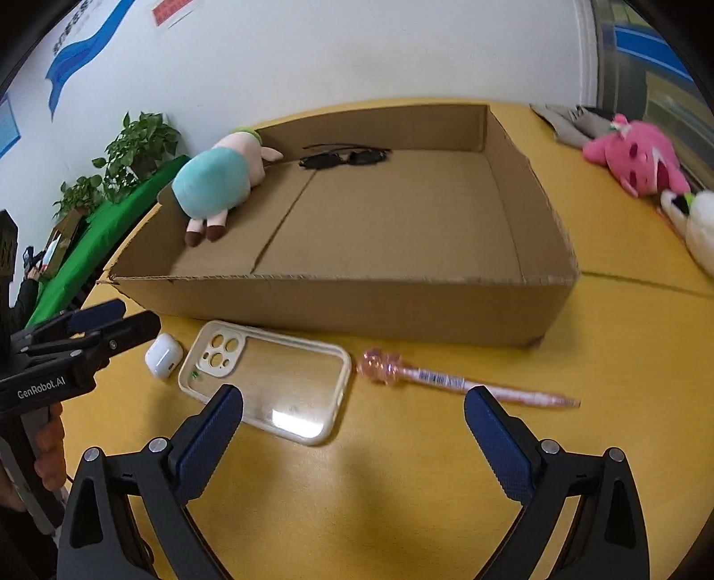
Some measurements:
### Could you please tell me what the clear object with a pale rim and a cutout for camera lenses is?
It is a phone case.

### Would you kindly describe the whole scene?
An open cardboard box sits on a yellow table, with a plush toy and a pair of dark glasses inside it. In front of the box are a clear phone case, a small white case and a pink pen, while more plush toys lie to the right. Another gripper is held at the left, and green plants stand near a white wall in the background.

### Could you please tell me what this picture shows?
It shows a yellow table with an open cardboard box, some plush toys and a few small items, seen from behind a pair of gripper jaws.

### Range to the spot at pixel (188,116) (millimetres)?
820 mm.

